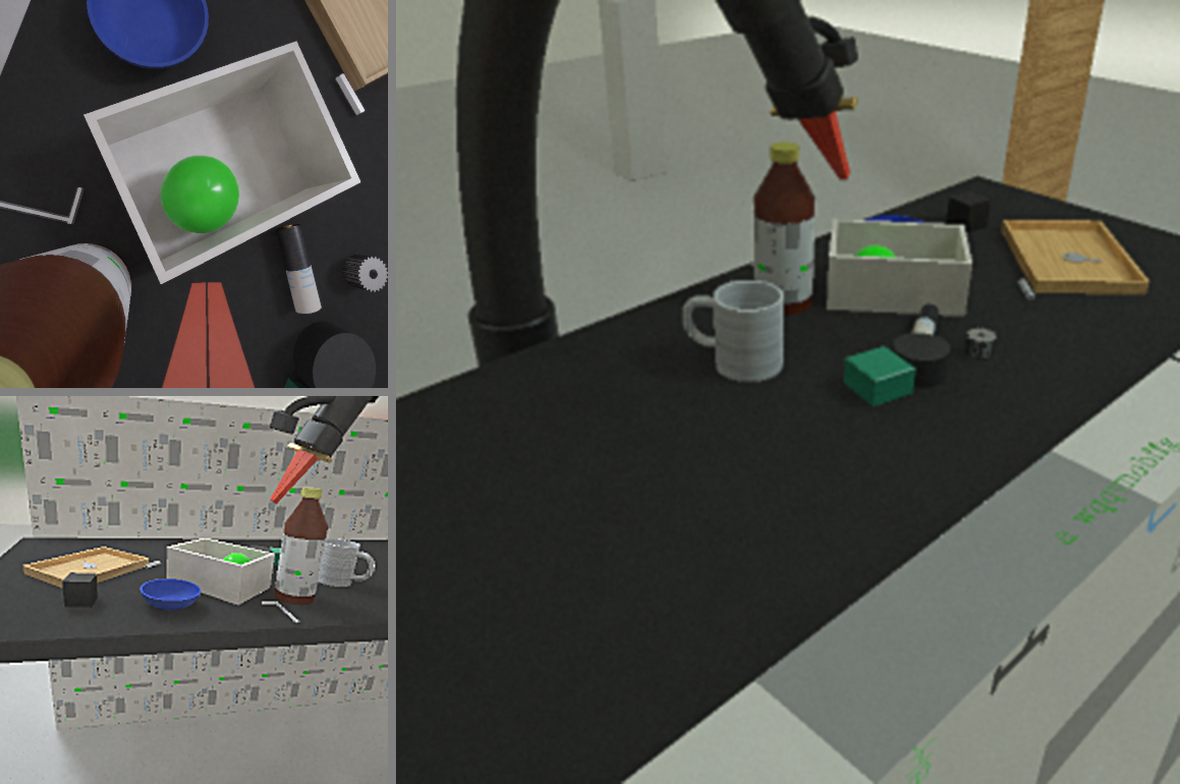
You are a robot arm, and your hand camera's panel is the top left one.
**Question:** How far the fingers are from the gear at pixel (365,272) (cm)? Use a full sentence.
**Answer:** Measured from the fingertips, the gear at pixel (365,272) is 20.9 cm away.

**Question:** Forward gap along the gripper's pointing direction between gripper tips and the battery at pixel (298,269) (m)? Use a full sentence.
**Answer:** In the gripper's forward direction, the gap from the tips to the battery at pixel (298,269) measures 0.123 m.

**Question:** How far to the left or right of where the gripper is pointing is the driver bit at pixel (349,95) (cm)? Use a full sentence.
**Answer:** Centering the tool tip on the driver bit at pixel (349,95) calls for a sideways translation of 13.7 cm to the right.

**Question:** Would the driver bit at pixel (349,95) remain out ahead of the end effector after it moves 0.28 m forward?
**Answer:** No.

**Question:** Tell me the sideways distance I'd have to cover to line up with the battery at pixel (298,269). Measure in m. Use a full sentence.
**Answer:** The side-to-side move that centers the gripper on the battery at pixel (298,269) is 0.075 m to the right.

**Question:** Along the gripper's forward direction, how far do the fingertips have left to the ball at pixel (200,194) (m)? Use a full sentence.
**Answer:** Along the gripper's pointing direction, the ball at pixel (200,194) lies ahead of the fingertips by 0.101 m.

